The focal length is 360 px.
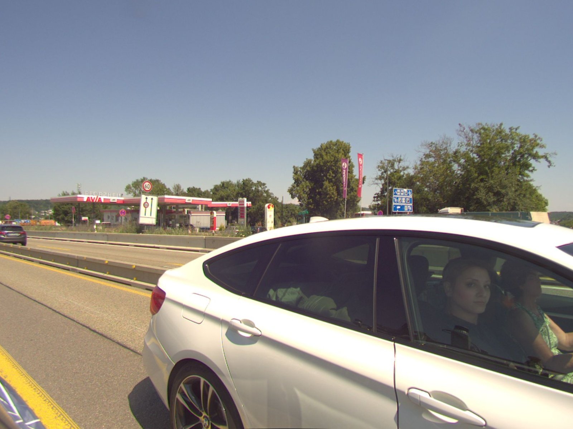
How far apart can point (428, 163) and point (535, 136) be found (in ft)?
45.4

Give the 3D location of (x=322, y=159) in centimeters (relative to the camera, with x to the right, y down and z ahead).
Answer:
(402, -595, 3963)

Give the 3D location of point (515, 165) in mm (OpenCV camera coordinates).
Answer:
(29531, -6137, 45905)

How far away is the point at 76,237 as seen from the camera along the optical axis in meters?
30.2

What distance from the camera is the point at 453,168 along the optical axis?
44.7 meters

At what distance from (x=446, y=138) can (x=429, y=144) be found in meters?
3.68

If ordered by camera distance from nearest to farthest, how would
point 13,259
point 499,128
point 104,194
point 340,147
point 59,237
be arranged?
point 13,259, point 59,237, point 340,147, point 499,128, point 104,194

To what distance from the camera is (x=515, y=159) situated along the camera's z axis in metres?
45.6

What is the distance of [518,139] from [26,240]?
52.4 meters

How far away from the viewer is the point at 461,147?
144ft

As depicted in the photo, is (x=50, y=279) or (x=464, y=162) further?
(x=464, y=162)

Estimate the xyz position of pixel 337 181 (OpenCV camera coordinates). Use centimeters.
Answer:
(537, -343, 3767)

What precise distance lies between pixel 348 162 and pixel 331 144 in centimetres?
301

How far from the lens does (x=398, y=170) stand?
55.8m

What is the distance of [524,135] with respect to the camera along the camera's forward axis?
4390 cm

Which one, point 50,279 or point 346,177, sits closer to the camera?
point 50,279

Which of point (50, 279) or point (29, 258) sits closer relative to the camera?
point (50, 279)

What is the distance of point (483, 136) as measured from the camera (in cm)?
4209

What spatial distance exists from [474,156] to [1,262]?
4330cm

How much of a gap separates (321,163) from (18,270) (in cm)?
3051

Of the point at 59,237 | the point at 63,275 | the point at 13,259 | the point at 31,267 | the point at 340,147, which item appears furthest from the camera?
the point at 340,147

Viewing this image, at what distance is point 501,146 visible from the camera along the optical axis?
40681mm

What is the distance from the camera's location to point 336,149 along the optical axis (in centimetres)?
3994
